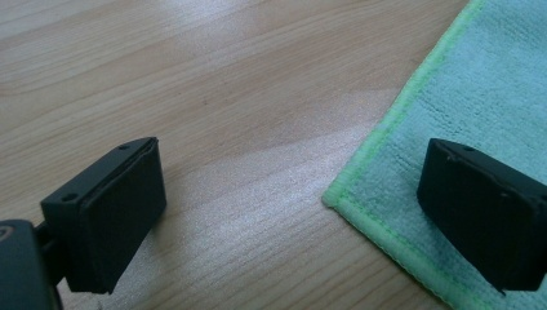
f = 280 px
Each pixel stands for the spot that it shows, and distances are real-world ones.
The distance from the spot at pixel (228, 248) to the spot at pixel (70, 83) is 0.096 m.
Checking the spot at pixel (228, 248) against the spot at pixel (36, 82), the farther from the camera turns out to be the spot at pixel (36, 82).
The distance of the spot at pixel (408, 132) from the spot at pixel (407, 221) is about 0.031 m.
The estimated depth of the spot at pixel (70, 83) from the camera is 0.115 m.
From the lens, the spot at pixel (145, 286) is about 0.085 m away.
